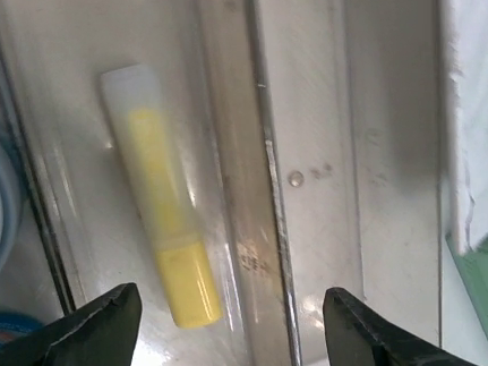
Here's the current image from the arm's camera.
Operator: The length of the yellow highlighter at column 162, row 230 is what, in millimeters? No need to be exact. Spell it out.
Robot: one hundred twenty-one millimetres
Operator: Can you estimate how wide the yellow highlighter at column 162, row 230 actually is, in millimeters? No need to be exact. Spell it out.
Robot: twenty-four millimetres
Operator: What depth would a depth sensor at the camera report for the yellow highlighter at column 162, row 230, in millimeters? No need to be exact. Spell it out.
Robot: two hundred four millimetres
